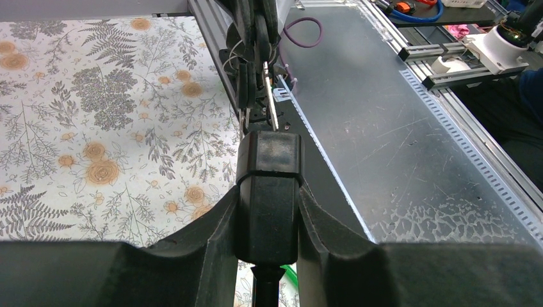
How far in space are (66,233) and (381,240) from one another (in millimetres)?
467

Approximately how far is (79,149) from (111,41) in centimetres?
25.7

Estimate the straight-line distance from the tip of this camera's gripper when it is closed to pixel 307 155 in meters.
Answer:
0.37

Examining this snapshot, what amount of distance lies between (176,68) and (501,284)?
0.60 m

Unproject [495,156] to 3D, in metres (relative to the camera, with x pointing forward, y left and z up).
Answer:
(0.640, -0.524, 0.000)

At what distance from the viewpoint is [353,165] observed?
0.53 meters

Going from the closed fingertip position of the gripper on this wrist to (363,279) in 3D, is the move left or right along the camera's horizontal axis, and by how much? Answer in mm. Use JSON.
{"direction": "right", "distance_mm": 17}

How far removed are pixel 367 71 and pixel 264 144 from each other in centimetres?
67.0

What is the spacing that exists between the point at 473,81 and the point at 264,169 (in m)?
0.91

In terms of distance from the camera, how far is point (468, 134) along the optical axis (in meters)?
0.66

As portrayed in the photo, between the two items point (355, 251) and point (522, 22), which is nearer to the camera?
point (355, 251)

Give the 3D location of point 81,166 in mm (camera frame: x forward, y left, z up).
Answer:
(411, 288, -15)

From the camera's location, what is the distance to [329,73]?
655 millimetres

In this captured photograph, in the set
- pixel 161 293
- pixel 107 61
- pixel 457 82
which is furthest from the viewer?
pixel 457 82

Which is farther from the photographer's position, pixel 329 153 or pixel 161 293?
pixel 329 153

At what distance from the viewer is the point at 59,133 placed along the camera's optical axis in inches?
16.95

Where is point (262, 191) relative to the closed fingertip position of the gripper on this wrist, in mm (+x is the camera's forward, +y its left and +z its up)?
(-51, 1, 6)

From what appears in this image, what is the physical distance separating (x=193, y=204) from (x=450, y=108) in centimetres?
66.5

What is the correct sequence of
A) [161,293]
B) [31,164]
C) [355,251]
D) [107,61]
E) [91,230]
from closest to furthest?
[161,293], [355,251], [91,230], [31,164], [107,61]

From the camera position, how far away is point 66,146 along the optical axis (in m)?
0.42

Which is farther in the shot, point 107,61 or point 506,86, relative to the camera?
point 506,86

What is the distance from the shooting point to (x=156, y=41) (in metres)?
0.58

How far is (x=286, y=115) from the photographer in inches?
21.63

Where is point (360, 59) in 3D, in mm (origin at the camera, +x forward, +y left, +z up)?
(713, -229, 251)

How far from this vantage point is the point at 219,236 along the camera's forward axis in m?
0.08

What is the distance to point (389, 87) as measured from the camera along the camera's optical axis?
2.233 feet

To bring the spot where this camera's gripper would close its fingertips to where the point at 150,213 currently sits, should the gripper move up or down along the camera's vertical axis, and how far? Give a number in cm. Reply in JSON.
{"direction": "down", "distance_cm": 6.5}
